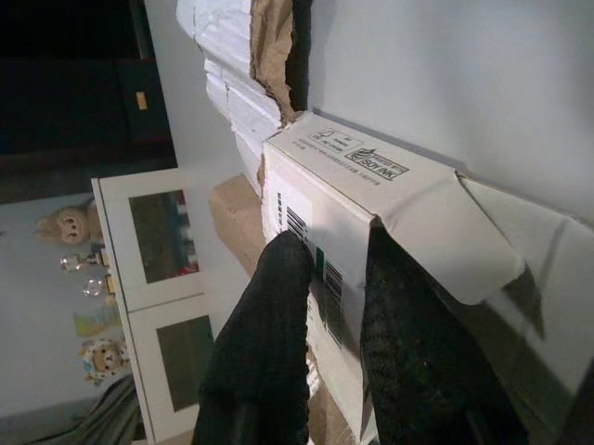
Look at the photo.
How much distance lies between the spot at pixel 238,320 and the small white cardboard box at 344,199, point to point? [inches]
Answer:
approx. 1.3 in
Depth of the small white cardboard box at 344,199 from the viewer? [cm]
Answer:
approx. 8.3 cm
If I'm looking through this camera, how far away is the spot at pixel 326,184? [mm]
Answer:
approx. 91 mm
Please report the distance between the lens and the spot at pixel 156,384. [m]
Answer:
approx. 0.982 m
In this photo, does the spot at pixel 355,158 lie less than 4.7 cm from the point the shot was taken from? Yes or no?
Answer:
no
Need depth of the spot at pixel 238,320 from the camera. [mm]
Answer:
approx. 69 mm
